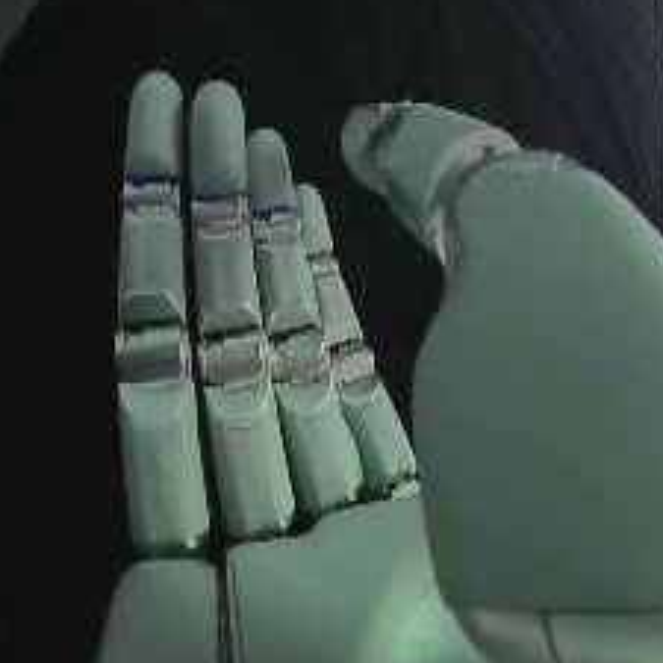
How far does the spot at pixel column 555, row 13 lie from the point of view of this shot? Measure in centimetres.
about 91.7 centimetres
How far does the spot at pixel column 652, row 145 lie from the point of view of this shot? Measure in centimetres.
about 115.0 centimetres
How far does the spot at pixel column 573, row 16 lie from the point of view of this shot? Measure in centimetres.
about 95.5 centimetres
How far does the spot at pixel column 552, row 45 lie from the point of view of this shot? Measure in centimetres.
about 91.2 centimetres
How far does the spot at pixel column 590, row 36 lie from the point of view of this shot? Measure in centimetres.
about 99.0 centimetres
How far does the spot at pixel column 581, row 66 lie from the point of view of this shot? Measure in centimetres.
about 96.5 centimetres
